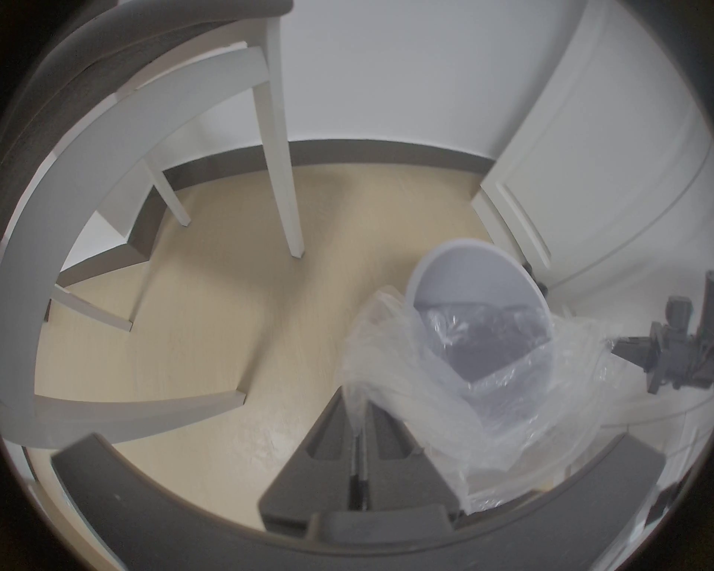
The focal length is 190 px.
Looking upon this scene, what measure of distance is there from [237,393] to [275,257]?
0.988ft

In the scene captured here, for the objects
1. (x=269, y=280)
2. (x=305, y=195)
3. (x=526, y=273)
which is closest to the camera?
(x=526, y=273)

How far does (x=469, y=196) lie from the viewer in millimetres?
641

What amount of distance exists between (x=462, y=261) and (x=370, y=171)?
526 millimetres

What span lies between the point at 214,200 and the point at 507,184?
89.2 centimetres

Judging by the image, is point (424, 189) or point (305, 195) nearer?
point (305, 195)

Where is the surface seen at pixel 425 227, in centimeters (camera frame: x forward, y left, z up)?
(53.5, -20.4, 17.5)

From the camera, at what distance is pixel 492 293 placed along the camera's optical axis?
0.857 feet

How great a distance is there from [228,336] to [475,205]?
84.7cm

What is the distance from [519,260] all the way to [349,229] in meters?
0.515

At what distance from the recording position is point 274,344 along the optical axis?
1.171 ft

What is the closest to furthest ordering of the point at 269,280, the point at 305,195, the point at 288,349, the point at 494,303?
the point at 494,303, the point at 288,349, the point at 269,280, the point at 305,195

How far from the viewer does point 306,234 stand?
0.468m

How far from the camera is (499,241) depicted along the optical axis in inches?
20.99

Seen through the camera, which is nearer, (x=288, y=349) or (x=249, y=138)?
(x=288, y=349)

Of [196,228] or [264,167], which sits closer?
[196,228]

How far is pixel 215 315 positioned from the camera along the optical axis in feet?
1.174

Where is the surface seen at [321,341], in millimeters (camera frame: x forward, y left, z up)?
(373, 70, -110)

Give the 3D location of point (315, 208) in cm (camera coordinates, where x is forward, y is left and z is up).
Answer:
(50.6, 11.4, 21.7)

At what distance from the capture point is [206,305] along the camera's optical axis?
363 millimetres

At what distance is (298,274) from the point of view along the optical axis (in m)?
0.424

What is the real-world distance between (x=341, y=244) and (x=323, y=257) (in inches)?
2.25

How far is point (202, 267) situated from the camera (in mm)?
394
